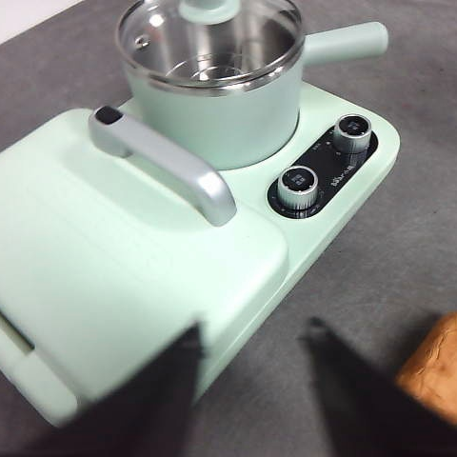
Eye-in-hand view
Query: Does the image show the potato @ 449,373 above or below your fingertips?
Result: below
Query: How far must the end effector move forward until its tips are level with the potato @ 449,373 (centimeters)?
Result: approx. 12.9 cm
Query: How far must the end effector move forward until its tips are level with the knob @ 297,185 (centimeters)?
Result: approx. 23.3 cm
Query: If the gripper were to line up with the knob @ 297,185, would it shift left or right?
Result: right
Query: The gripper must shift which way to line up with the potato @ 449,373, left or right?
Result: right
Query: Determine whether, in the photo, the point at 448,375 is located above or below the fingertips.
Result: below
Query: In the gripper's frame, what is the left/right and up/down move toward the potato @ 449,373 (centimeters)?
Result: right: 13.2 cm, then down: 12.5 cm
